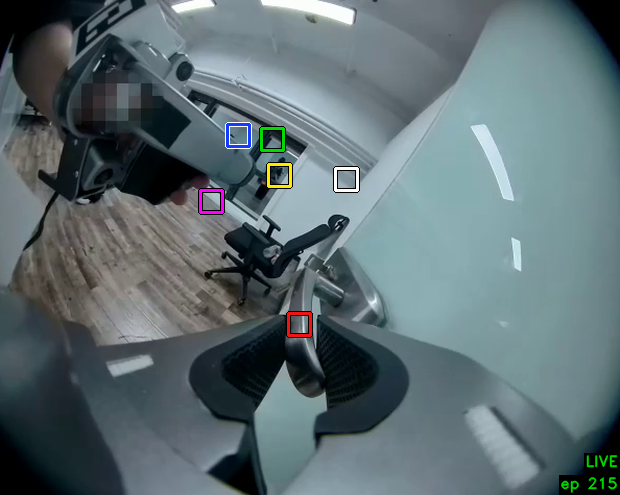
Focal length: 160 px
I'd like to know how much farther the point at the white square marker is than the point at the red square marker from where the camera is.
About 2.13 meters.

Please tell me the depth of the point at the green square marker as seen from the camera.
About 2.22 meters.

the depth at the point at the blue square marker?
About 2.24 meters.

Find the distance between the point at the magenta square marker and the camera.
About 2.17 meters.

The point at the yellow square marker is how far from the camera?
About 2.35 meters.

